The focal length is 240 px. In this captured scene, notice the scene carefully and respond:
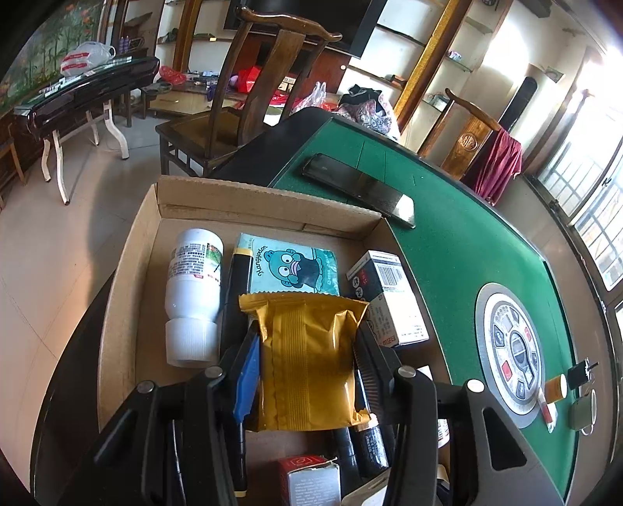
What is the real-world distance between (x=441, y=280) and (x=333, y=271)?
0.522 ft

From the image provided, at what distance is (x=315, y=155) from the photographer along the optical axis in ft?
1.01

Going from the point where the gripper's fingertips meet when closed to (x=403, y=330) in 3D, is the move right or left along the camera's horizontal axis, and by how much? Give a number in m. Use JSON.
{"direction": "right", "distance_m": 0.062}

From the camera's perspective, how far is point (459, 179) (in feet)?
3.21

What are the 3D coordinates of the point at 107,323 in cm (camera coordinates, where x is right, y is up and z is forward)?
(-9.8, -2.9, 8.3)

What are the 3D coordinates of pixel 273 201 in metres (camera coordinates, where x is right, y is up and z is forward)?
(-0.027, 0.048, 0.177)

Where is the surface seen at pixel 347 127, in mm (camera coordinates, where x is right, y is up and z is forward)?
(84, 297, 456)

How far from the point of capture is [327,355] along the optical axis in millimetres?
102

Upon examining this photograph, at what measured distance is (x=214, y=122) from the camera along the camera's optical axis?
0.58 m

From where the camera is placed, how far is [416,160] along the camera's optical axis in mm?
463

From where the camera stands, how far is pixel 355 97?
1392 mm

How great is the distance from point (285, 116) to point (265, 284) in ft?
3.10

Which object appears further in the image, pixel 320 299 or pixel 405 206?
pixel 405 206

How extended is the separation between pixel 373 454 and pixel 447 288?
0.673ft

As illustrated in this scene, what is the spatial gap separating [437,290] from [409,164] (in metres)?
0.32

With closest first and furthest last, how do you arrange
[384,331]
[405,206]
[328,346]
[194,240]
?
[328,346] → [194,240] → [384,331] → [405,206]

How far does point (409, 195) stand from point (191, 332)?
35.3cm

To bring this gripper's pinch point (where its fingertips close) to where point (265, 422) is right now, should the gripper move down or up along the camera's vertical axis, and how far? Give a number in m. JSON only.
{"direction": "down", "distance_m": 0.038}

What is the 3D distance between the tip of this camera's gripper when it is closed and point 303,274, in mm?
39

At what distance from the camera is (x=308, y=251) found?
0.17m

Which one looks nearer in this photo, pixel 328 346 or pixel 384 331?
pixel 328 346

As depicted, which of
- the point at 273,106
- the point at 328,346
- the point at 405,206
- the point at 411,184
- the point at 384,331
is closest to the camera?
the point at 328,346

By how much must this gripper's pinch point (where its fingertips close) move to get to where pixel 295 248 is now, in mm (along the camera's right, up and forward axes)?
(-9, 45, 38)

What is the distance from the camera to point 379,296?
0.16 meters

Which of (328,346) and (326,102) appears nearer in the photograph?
(328,346)

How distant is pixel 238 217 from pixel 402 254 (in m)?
0.14

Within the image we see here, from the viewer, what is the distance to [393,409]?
0.209ft
